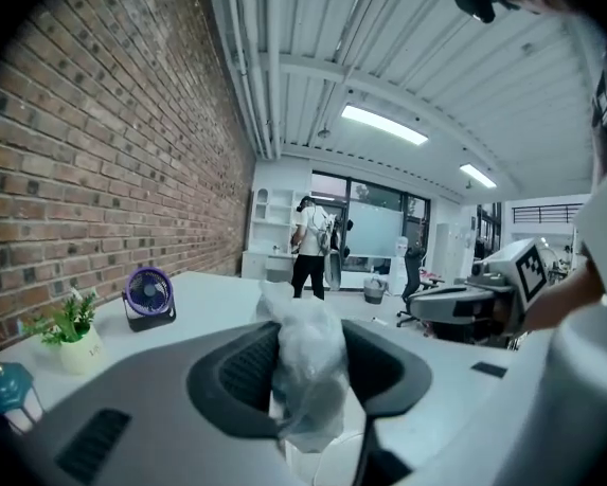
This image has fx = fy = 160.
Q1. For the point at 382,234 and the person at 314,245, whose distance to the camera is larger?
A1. The point at 382,234

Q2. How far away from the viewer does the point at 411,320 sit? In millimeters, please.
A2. 1909 mm

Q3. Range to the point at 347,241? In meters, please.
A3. 3.489 m

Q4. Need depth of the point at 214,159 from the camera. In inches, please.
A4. 48.5 in

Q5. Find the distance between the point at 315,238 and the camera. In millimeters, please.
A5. 1754 mm

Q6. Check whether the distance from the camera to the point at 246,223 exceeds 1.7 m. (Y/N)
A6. Y

